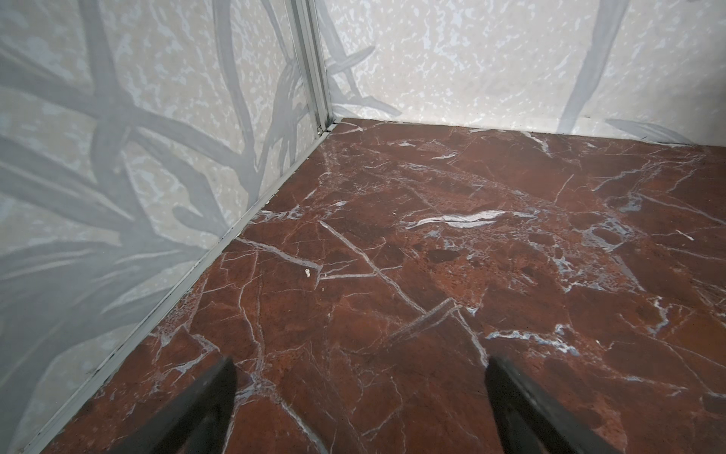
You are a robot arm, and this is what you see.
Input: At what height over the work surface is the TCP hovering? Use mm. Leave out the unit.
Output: 83
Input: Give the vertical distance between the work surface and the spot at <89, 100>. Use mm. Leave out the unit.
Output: 129
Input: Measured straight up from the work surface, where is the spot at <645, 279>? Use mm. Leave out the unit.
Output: 0
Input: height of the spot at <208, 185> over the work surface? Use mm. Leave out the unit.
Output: 15
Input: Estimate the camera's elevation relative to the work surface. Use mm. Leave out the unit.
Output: 185
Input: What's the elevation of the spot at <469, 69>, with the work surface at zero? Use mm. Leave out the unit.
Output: 60
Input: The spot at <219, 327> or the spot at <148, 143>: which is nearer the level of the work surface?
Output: spot at <219, 327>
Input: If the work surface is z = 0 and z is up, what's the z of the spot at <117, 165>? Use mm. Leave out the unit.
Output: 81
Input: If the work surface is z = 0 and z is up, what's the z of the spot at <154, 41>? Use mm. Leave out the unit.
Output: 151
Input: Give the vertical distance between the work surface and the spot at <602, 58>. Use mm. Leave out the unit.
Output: 72
